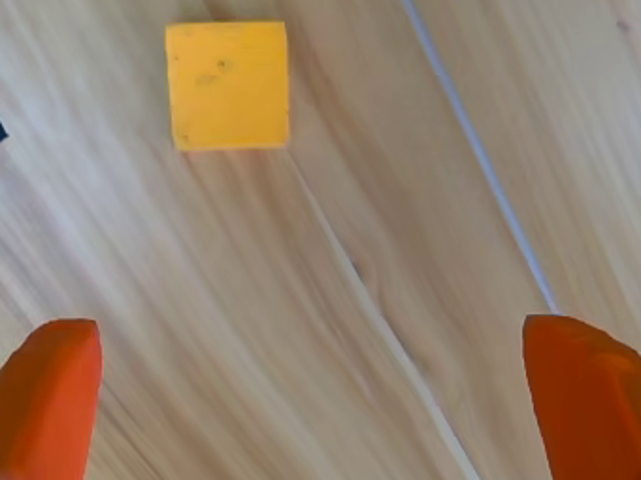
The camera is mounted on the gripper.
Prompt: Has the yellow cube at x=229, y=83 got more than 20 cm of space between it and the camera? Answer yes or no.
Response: yes

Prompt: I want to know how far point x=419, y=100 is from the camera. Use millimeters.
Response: 296 mm

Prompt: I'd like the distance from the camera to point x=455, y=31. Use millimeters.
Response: 292 mm

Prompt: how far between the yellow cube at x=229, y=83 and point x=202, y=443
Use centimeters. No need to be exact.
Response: 16 cm

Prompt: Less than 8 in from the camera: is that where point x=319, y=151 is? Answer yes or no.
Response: no

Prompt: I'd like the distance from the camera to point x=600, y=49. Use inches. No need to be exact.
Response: 12 in

